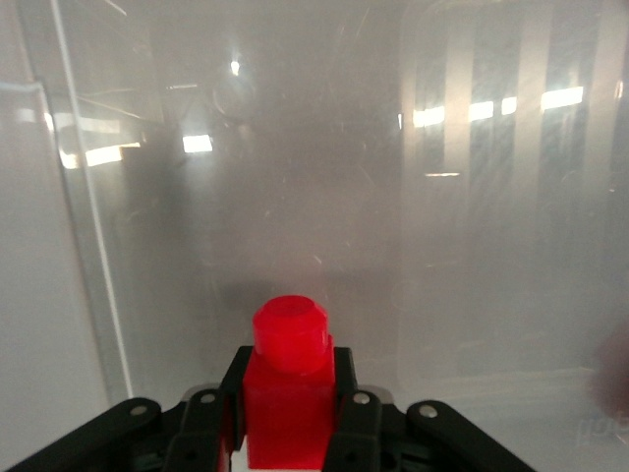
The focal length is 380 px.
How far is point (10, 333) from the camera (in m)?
0.174
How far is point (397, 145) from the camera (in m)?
0.153
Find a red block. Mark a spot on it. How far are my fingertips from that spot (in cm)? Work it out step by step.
Where the fingertips would meet: at (293, 384), depth ≈ 16.4 cm
Red block: at (289, 376), depth ≈ 12.6 cm
Forward = object depth − fingertip depth = 12.6 − 16.4 = -3.8 cm
Right of the fingertips ≈ 0.1 cm
Down from the fingertips ≈ -1.7 cm
Straight-line distance = √(forward² + right² + down²) = √((-3.8)² + 0.1² + (-1.7)²) = 4.2 cm
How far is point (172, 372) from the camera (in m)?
0.177
